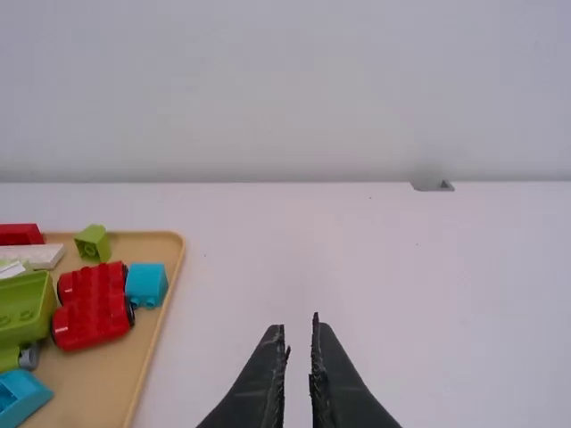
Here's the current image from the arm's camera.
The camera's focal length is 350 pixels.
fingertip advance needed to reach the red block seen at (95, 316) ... 0.16 meters
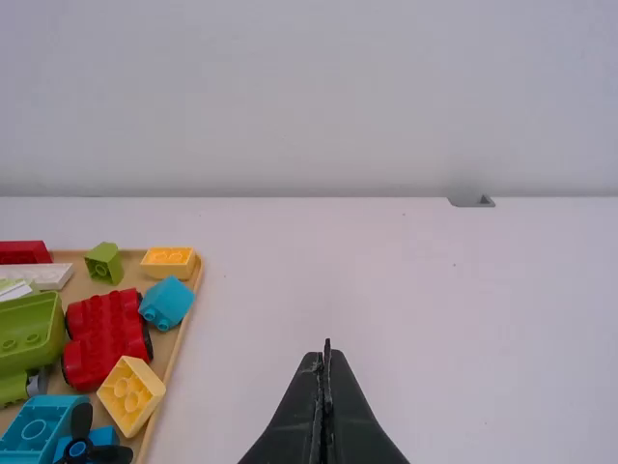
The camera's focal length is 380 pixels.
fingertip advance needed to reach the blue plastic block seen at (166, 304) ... 0.20 meters
